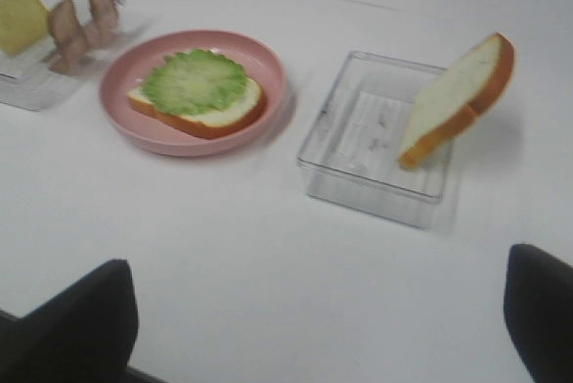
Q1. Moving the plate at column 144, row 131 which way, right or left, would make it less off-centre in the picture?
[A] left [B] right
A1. B

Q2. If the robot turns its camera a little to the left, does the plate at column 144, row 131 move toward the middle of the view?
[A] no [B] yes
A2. B

